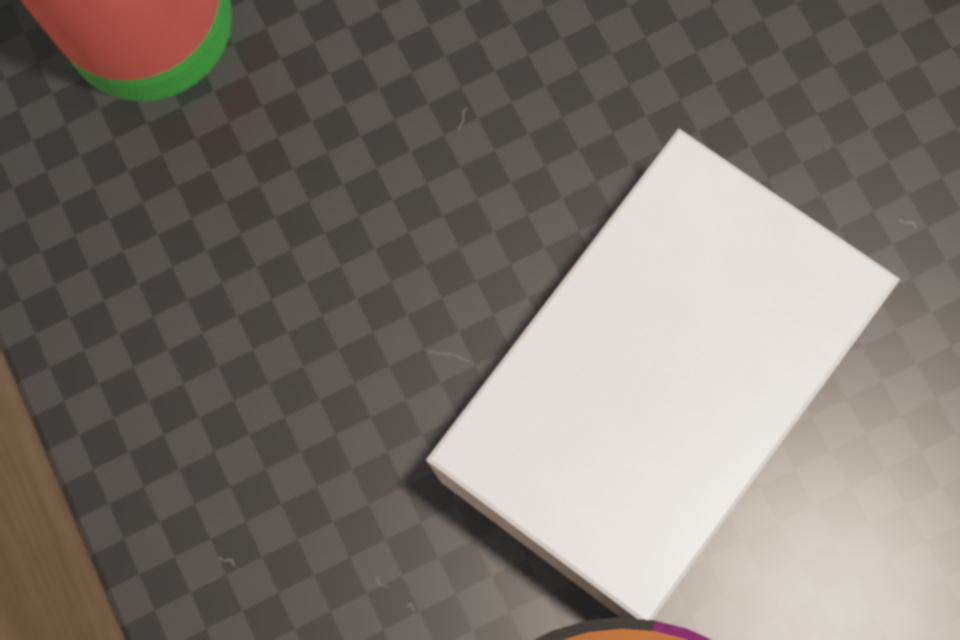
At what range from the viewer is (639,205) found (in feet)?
1.22

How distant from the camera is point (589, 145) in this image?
41.6cm

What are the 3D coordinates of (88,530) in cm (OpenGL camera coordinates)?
(-9.4, -5.1, -40.2)

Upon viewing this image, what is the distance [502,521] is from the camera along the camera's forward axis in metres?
0.37

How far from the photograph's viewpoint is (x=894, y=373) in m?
0.40

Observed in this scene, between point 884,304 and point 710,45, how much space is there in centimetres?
7.8

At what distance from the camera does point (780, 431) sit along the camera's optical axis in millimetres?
357

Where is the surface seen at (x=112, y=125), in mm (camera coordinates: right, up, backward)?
(-94, 50, -425)

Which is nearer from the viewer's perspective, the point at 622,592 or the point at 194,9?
the point at 622,592

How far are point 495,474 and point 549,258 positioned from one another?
71 mm

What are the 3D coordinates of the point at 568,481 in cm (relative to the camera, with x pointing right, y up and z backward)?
(1.9, -3.5, -35.8)

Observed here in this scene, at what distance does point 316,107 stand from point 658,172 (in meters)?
0.10

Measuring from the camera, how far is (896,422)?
395mm

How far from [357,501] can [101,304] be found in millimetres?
82

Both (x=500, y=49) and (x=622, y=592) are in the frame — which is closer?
(x=622, y=592)

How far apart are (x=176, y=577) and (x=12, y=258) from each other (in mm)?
91

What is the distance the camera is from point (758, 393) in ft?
1.18

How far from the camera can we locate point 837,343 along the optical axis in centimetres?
36.1

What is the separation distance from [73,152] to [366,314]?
8.7cm

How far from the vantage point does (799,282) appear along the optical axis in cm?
36.4
